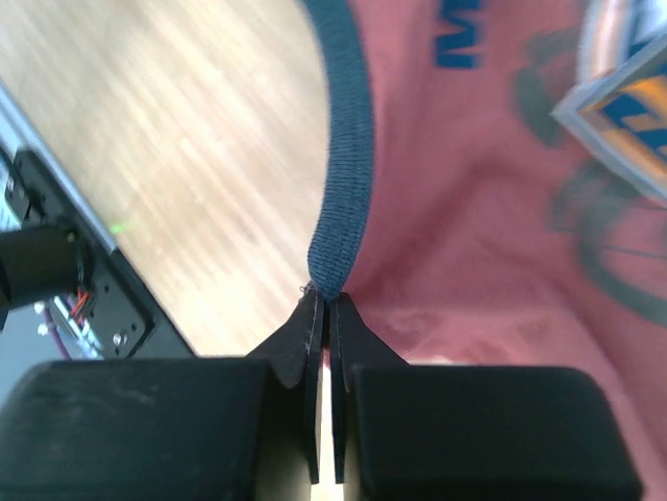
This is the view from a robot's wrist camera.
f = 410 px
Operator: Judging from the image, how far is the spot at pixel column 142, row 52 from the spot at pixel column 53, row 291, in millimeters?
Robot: 195
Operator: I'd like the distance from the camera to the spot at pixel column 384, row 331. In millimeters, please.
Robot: 199
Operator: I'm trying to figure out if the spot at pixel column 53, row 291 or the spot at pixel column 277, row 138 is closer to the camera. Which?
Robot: spot at pixel column 277, row 138
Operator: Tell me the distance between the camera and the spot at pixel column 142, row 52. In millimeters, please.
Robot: 267
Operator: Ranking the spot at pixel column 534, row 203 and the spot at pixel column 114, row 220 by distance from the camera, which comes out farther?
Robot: spot at pixel column 114, row 220
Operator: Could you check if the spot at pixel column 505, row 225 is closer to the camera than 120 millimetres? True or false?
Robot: False
